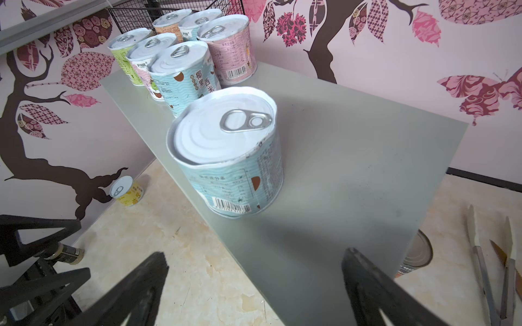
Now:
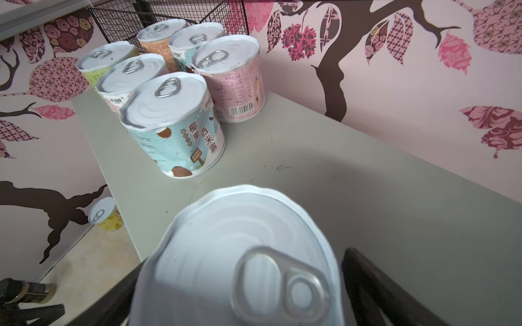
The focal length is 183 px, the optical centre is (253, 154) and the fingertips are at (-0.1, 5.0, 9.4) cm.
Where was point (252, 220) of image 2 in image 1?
[234, 102]
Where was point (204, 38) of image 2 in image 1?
[206, 20]
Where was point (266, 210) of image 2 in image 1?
[242, 96]
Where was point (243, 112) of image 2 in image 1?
[238, 75]
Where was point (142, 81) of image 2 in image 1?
[160, 50]
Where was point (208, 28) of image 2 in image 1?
[209, 14]
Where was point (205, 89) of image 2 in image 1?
[207, 50]
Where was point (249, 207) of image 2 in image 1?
[233, 98]
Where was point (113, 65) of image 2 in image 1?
[136, 43]
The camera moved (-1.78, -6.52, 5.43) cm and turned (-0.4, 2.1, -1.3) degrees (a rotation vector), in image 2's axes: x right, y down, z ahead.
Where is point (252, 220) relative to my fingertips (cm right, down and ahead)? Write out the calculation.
Same point in image 1: (234, 102)
Lens distortion: small, but non-square pixels can throw off triangulation
Estimated depth ≈ 7.9 cm
Right of the camera ≈ 0.0 cm
Down from the camera ≈ 2.6 cm
Offset = (right, down, depth) - fingertips = (0.0, 2.6, 7.9) - (-0.1, 5.0, 9.4) = (0.1, -2.4, -1.5) cm
Between the fingers? no
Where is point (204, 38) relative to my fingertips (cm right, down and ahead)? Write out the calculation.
Same point in image 1: (206, 20)
Lens distortion: small, but non-square pixels can throw off triangulation
Estimated depth ≈ 22.8 cm
Right of the camera ≈ -6.1 cm
Down from the camera ≈ -13.5 cm
Offset = (right, down, depth) - fingertips = (-6.1, -13.5, 22.8) - (-0.1, 5.0, 9.4) = (-6.0, -18.5, 13.4) cm
Between the fingers? no
